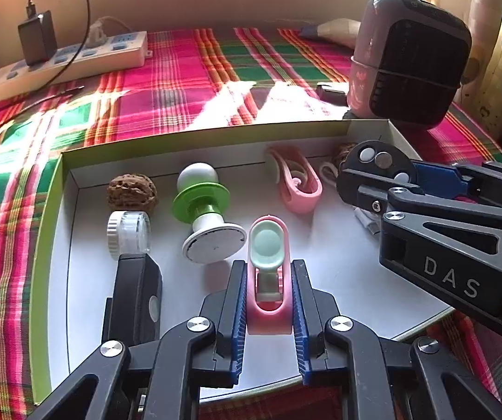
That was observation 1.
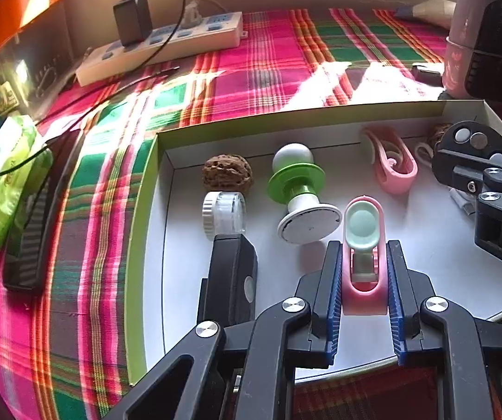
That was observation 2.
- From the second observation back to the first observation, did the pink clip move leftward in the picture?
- yes
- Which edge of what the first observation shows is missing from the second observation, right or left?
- right
